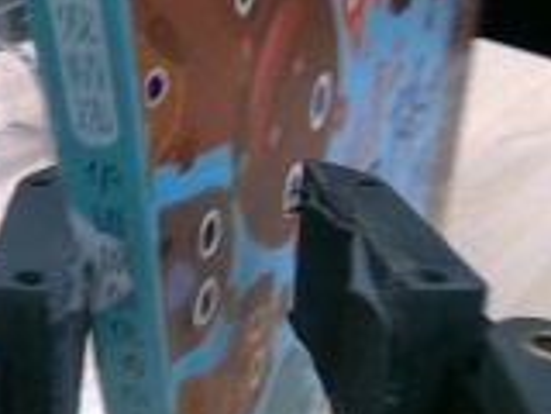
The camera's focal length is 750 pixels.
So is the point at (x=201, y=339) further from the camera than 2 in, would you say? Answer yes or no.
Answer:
Yes
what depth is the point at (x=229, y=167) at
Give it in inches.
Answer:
3.7 in
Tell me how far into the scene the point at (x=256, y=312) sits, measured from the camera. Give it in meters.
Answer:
0.117 m
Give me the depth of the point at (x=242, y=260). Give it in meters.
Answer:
0.103 m
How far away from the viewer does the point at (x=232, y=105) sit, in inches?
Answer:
3.6 in
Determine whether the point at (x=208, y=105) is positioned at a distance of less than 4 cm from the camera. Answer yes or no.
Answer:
No
